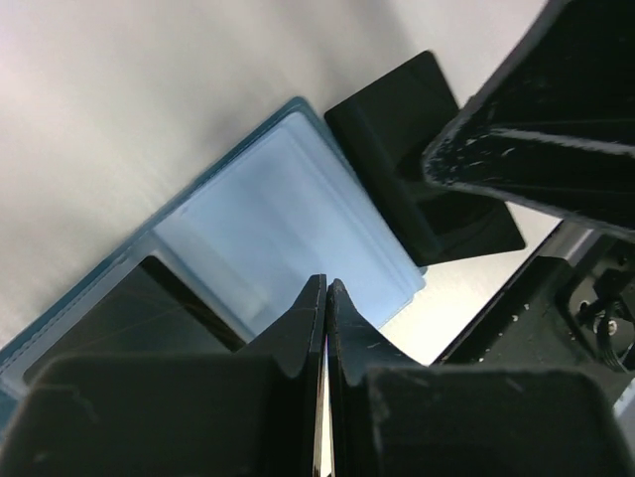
[INFO] viewer distance to point (536, 299): 22.7cm
[INFO] farther one between point (467, 350) and point (417, 164): point (467, 350)
[INFO] distance between point (536, 299) and point (417, 164): 13.1cm
[INFO] further back: point (147, 106) or point (344, 158): point (344, 158)
[INFO] sensor-to-point (386, 87) distance: 14.4cm
[INFO] point (11, 114) depth estimate: 12.8cm
[INFO] d(point (386, 87), point (467, 350)): 15.1cm
